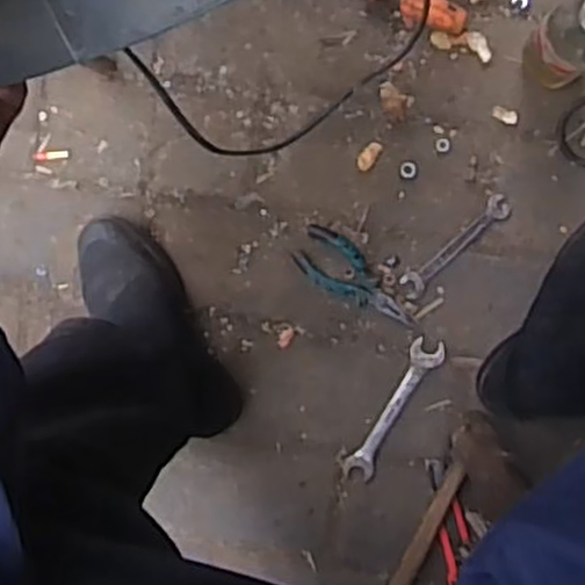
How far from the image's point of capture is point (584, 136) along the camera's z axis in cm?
88.2

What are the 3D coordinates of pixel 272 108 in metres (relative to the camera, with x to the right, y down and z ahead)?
(-0.022, -0.201, 0.930)

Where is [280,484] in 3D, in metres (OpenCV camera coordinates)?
(-0.013, 0.219, 0.977)

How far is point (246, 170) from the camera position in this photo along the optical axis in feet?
3.065

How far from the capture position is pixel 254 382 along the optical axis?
966 mm

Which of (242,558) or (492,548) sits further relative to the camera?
(242,558)

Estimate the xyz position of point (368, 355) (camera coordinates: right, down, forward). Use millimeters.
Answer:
(84, 70, 941)

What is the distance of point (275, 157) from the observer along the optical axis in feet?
3.047

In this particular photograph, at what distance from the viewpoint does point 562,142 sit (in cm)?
89.1

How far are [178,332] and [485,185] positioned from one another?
0.362 m

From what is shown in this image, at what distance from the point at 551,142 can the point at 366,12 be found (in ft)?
0.796

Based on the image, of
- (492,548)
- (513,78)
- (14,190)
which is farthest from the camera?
(14,190)

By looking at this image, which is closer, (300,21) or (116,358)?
(116,358)

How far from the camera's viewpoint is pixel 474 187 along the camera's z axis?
904 millimetres

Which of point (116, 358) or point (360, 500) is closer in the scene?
point (116, 358)

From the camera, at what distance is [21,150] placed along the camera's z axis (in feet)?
3.188

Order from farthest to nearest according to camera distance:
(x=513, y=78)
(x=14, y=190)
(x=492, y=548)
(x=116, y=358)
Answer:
(x=14, y=190) → (x=513, y=78) → (x=116, y=358) → (x=492, y=548)

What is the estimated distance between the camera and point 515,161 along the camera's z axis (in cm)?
89.8

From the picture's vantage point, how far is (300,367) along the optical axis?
95.5cm

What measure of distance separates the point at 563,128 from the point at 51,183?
56.8 centimetres

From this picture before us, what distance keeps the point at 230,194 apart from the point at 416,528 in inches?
16.66

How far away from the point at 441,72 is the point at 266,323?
13.15 inches

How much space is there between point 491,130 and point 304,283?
26.2 centimetres
